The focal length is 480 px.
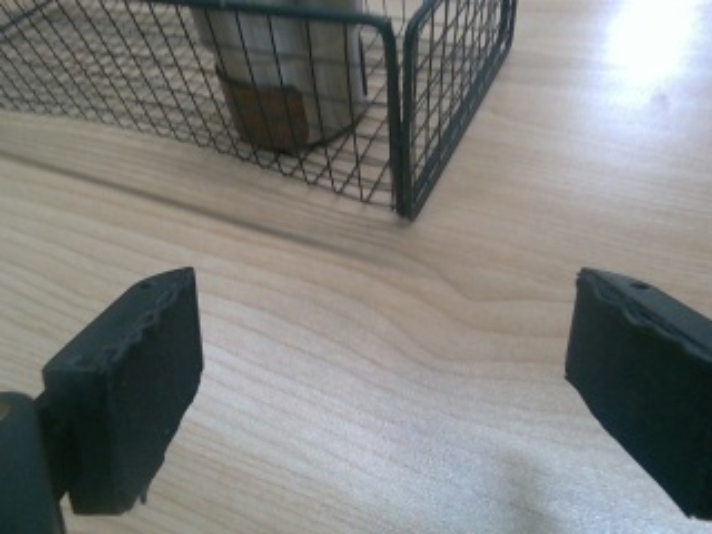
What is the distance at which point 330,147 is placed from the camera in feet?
0.74

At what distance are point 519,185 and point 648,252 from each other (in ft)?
0.17

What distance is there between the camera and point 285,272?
18.3 cm

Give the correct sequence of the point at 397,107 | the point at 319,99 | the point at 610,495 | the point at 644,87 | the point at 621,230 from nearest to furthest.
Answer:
the point at 610,495, the point at 397,107, the point at 621,230, the point at 319,99, the point at 644,87

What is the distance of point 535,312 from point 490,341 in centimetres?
1.9

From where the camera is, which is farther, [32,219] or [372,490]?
[32,219]

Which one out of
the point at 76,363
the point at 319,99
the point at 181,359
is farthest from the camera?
the point at 319,99

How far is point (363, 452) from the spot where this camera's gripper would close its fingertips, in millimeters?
51

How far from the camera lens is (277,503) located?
13.1cm

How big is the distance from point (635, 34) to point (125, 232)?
0.910 ft

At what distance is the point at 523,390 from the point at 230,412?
90 millimetres

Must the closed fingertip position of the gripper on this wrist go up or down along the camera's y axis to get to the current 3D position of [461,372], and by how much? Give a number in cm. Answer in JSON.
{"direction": "down", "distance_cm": 2.4}

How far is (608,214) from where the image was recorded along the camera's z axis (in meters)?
0.18

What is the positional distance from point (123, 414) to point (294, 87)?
0.17 meters

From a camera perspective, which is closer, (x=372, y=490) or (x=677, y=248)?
(x=372, y=490)

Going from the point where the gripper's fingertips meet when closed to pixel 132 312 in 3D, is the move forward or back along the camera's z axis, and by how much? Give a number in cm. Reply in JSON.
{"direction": "back", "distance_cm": 3.7}

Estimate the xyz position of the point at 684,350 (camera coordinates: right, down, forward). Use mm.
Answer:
(46, 12, 69)

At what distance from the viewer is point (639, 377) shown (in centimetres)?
7.7

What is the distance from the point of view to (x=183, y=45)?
0.31m

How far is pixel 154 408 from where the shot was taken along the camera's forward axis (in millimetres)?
75

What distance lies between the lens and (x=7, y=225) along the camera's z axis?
0.722 feet

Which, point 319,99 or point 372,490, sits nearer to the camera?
point 372,490

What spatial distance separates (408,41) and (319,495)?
12.8cm

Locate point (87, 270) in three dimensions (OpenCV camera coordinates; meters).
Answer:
(-0.111, 0.001, 0.195)

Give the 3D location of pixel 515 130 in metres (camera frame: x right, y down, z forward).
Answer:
(0.072, -0.062, 0.221)

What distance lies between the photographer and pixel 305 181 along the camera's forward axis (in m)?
0.21

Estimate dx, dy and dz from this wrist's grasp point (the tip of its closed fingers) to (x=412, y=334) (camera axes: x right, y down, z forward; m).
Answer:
(0.013, 0.014, 0.047)
